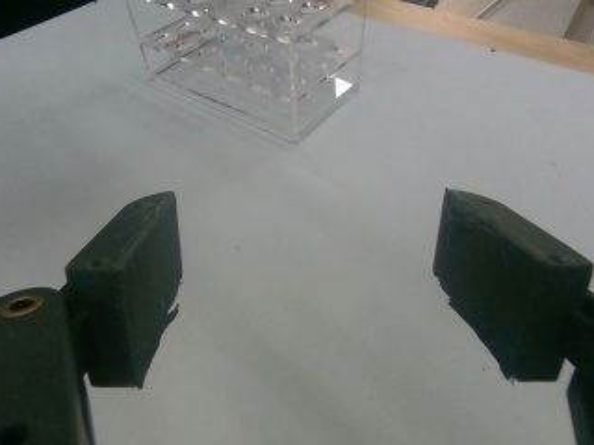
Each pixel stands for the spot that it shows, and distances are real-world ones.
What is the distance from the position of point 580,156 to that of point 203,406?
26.0 centimetres

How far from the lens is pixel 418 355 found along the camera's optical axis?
17.6cm

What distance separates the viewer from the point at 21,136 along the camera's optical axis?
0.283 m

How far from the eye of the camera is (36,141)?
0.278 m

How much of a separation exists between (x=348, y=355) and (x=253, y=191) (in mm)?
112

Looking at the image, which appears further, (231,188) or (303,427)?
(231,188)

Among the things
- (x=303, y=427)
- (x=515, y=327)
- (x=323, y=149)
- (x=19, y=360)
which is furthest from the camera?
(x=323, y=149)

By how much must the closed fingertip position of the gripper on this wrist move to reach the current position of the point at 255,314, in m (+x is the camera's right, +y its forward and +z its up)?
(-0.024, 0.076, -0.037)

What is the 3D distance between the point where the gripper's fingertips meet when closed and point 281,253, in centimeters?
10.1

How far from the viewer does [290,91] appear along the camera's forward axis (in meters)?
0.248

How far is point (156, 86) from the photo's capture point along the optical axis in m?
0.323

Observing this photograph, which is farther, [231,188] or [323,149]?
[323,149]

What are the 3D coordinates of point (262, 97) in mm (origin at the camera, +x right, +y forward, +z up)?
(-25, 286, 89)

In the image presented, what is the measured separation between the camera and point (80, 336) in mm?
67

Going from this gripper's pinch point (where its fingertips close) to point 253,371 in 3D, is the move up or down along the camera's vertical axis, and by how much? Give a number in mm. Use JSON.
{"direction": "down", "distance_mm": 57}

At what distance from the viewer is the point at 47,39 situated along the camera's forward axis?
15.17 inches

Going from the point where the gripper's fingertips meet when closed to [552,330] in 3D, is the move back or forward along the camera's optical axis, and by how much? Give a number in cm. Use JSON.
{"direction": "back", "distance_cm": 3.9}

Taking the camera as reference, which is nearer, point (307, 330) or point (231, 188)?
point (307, 330)

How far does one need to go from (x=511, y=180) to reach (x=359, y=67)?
0.490ft

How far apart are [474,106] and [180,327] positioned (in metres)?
0.248

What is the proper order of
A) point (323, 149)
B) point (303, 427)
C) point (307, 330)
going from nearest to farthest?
point (303, 427) → point (307, 330) → point (323, 149)

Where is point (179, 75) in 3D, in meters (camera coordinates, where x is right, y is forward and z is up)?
(-0.098, 0.331, 0.123)

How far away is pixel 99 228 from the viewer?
0.736 feet

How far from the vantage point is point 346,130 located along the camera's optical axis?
278 mm

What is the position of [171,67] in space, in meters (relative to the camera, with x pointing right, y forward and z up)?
(-0.107, 0.338, 0.132)

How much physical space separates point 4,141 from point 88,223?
119 millimetres

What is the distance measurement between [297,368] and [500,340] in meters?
0.107
